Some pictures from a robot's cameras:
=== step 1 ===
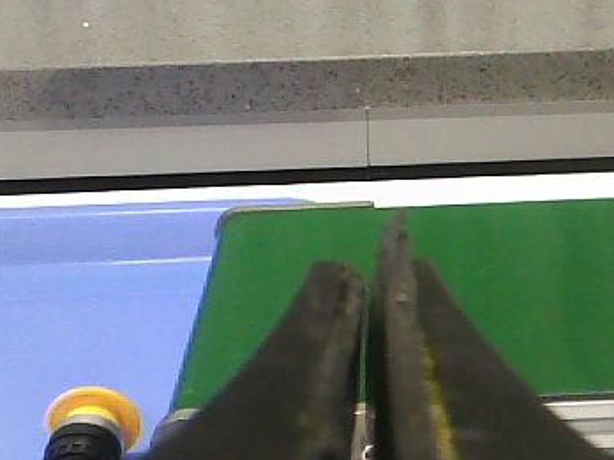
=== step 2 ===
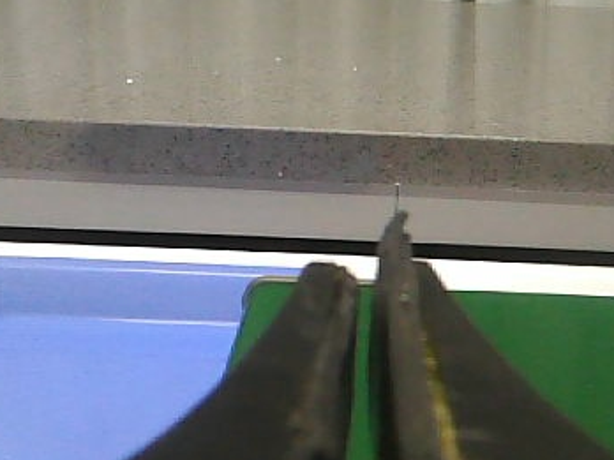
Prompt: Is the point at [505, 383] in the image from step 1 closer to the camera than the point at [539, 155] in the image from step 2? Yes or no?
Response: Yes

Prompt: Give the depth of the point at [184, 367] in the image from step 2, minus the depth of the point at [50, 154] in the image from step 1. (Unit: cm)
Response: -13.1 centimeters

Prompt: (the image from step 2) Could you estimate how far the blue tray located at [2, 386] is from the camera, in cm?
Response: About 49.2 centimeters

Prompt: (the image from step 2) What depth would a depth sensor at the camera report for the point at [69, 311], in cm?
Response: About 55.7 centimeters

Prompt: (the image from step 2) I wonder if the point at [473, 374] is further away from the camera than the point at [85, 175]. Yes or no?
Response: No

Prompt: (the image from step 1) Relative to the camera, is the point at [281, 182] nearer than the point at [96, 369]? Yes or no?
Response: No

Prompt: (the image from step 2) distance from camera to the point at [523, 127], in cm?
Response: About 61.5 centimeters

